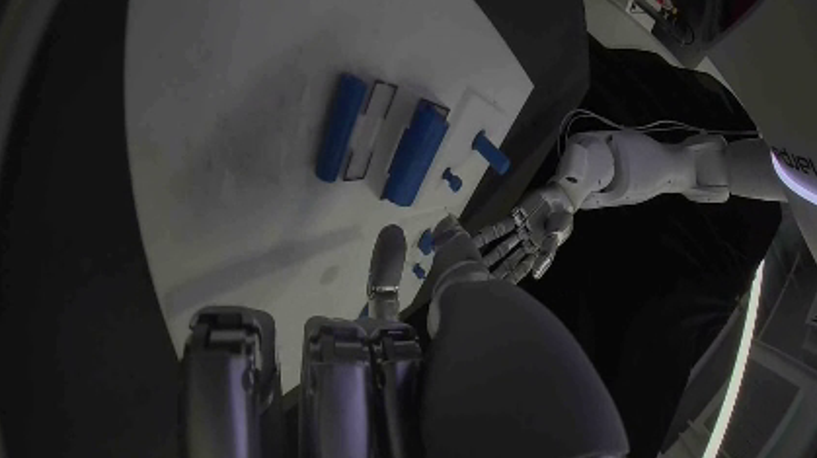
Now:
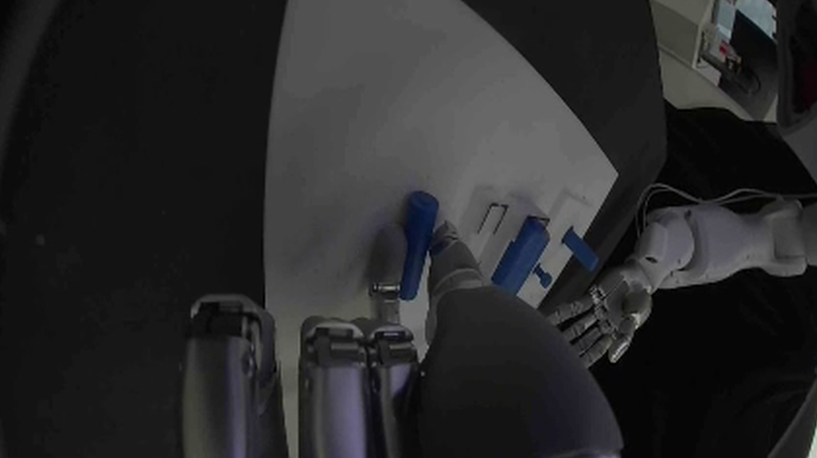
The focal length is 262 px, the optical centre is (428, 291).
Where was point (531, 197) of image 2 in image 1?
[428, 84]
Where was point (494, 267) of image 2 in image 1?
[390, 157]
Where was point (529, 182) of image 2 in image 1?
[427, 69]
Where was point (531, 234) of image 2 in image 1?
[430, 123]
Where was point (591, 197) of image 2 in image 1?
[504, 104]
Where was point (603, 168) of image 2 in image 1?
[518, 77]
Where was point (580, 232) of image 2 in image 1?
[494, 140]
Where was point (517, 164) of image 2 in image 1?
[411, 47]
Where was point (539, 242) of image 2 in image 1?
[439, 131]
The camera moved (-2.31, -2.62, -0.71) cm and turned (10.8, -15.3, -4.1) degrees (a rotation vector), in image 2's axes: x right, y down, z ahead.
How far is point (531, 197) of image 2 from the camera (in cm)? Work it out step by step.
Same point in image 1: (428, 84)
Lens distortion: too large to triangulate
Depth by eye ≈ 19.4 cm
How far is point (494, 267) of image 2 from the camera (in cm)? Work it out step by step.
Same point in image 1: (390, 157)
Lens distortion: too large to triangulate
Depth by eye ≈ 19.1 cm
